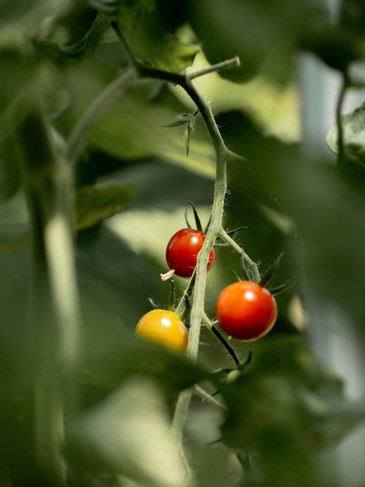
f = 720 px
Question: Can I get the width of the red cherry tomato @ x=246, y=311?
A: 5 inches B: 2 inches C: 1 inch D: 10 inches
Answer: C

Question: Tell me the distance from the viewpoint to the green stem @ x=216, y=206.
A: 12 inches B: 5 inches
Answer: A

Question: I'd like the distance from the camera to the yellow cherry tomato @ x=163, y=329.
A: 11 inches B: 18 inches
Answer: A

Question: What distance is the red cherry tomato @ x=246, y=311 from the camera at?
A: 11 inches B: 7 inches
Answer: A

